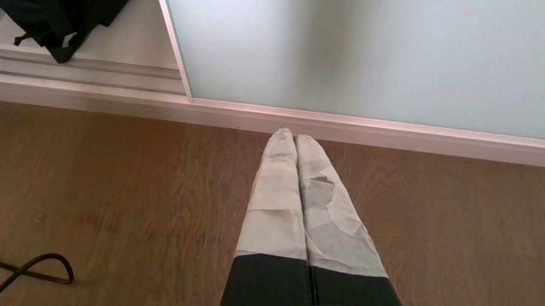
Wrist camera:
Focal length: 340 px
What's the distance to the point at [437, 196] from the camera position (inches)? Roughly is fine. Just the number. 30
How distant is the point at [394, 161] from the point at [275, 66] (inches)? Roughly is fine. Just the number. 15
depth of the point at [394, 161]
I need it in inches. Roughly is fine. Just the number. 32
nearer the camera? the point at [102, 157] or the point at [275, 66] point at [275, 66]
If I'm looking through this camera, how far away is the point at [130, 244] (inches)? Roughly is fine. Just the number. 27
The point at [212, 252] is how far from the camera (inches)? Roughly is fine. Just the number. 27
